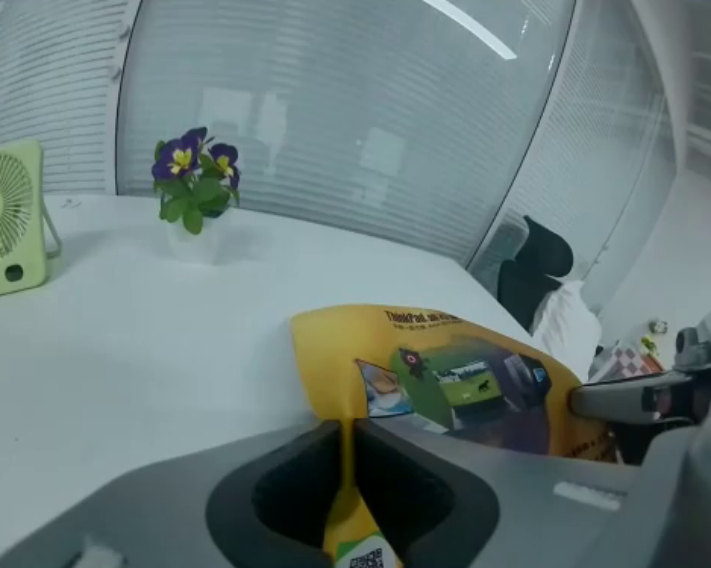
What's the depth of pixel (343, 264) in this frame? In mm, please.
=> It's about 372 mm away.
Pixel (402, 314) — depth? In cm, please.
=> Somewhere near 22.2 cm.
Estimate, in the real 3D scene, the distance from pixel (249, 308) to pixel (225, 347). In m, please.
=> My estimate is 0.056 m.
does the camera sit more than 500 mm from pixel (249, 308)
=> no
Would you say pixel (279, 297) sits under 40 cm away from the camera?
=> yes
